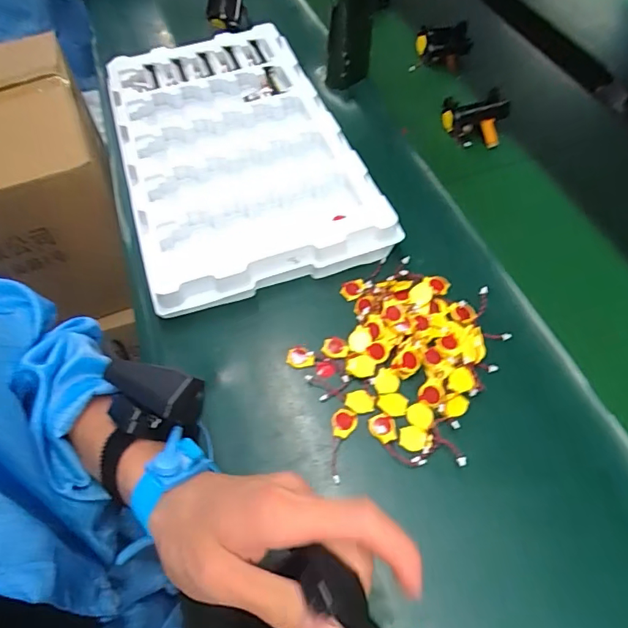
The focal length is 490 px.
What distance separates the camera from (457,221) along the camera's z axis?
0.53 metres

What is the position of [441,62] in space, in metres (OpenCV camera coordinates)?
(0.185, -0.367, 0.709)

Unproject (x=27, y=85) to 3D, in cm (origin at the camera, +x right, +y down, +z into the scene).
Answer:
(-36.0, -28.7, 59.5)

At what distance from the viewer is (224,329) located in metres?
0.47

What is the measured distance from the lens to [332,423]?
0.42 meters

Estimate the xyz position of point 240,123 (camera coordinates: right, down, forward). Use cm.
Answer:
(-9.3, -24.0, 60.6)

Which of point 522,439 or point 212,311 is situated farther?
point 212,311

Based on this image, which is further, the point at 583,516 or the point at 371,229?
the point at 371,229

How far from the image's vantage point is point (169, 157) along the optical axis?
0.57 metres

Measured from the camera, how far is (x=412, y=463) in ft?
1.29

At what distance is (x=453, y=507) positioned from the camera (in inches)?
14.73

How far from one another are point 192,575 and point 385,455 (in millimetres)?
200

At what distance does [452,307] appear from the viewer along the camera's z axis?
46.7 centimetres

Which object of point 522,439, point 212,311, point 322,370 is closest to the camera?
point 522,439

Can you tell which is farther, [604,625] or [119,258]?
[119,258]

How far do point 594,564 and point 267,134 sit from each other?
1.707 feet

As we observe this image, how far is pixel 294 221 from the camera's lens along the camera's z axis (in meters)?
0.51

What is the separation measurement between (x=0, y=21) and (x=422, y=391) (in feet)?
4.17

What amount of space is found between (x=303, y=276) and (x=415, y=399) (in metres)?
0.17

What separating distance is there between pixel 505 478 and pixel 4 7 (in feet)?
4.41

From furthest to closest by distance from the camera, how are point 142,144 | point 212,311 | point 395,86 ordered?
point 395,86
point 142,144
point 212,311

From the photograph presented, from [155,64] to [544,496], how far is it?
0.70m

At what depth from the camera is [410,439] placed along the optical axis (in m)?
0.40
